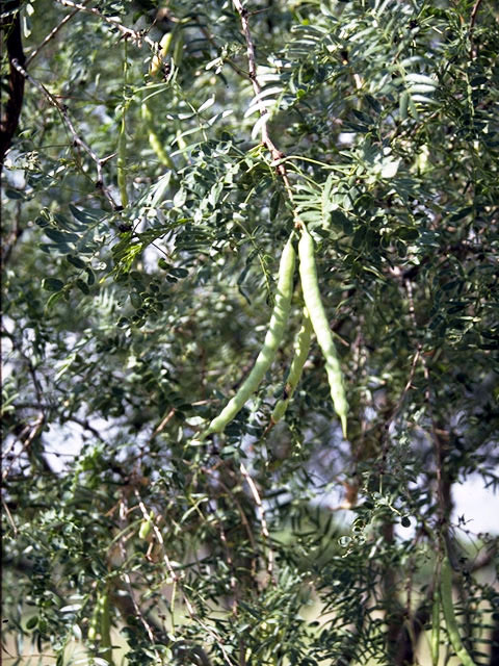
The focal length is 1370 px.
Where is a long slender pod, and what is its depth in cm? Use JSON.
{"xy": [321, 325], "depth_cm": 96.1}
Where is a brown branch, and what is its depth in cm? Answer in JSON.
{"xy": [72, 131], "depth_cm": 114.2}
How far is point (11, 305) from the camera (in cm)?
154.8
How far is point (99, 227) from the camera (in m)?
1.090
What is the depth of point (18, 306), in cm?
153.7
